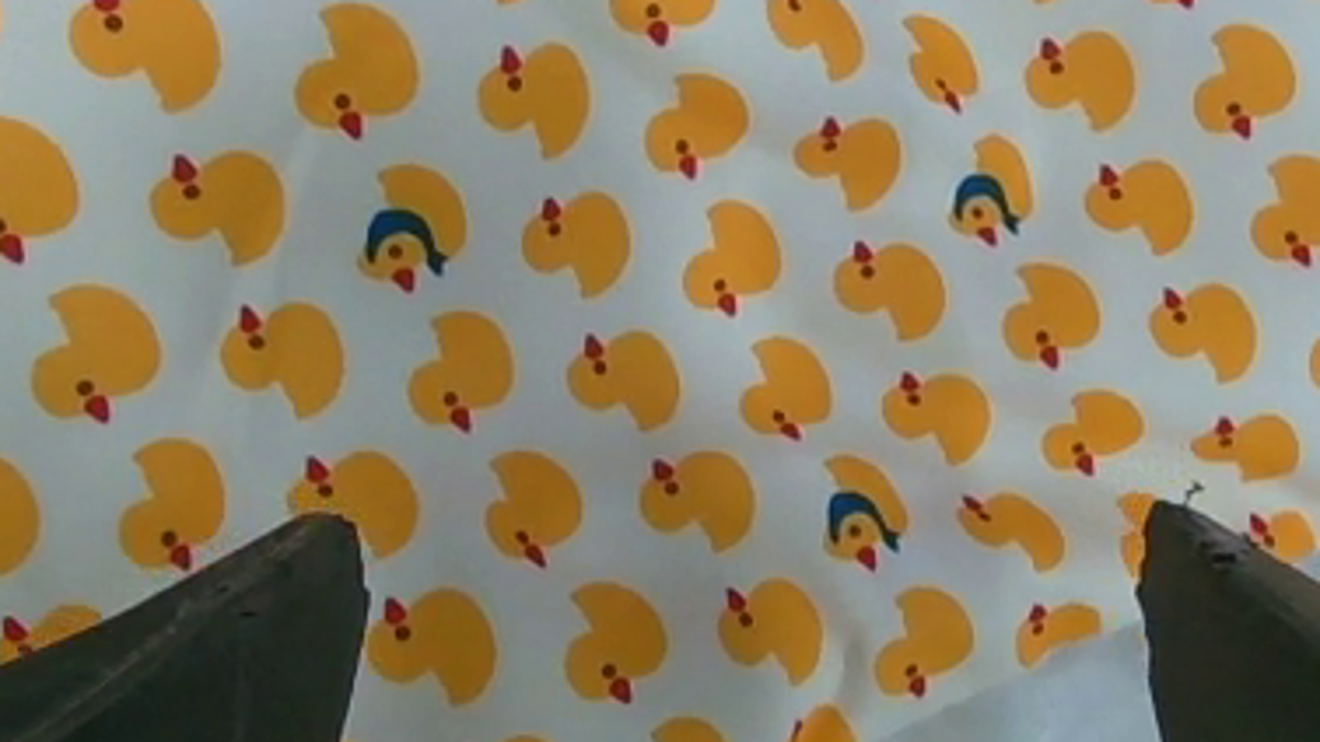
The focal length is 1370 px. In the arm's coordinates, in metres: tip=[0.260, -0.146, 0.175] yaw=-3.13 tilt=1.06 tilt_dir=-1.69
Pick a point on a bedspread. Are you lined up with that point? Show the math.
Bedspread: pixel (730, 85)
Where the gripper would land, going straight down: (679, 560)
Offset right in the picture ≈ 0.006 m
Offset up in the picture ≈ 0.066 m
Picture right, in the arm's axes = (cos(yaw), sin(yaw)) = (cos(-3.13), sin(-3.13)) = (-1.000, -0.012)
Picture up, in the arm's axes = (-sin(yaw), cos(yaw)) = (0.012, -1.000)
Move = offset right × picture right + offset up × picture up = 0.006 × (-1.000, -0.012) + 0.066 × (0.012, -1.000) = (-0.005, -0.066) m
New position = tip + move = (0.260, -0.146) + (-0.005, -0.066) = (0.255, -0.212) m
Distance to move = √((-0.005)² + (-0.066)²) = 0.066 m
Lined up (within 0.02 m)? 0.066 ≥ 0.02, so no
